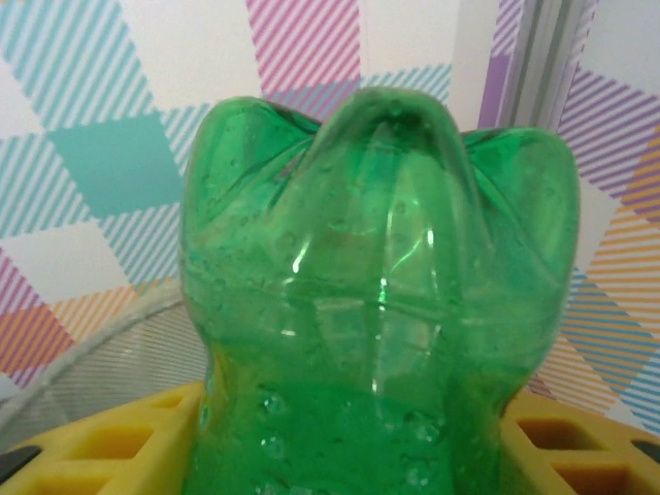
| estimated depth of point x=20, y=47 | 282 mm |
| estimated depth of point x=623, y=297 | 364 mm |
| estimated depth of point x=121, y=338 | 237 mm |
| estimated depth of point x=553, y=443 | 70 mm |
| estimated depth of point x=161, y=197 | 380 mm |
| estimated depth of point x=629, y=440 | 62 mm |
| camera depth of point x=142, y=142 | 344 mm |
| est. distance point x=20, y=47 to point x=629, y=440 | 381 mm |
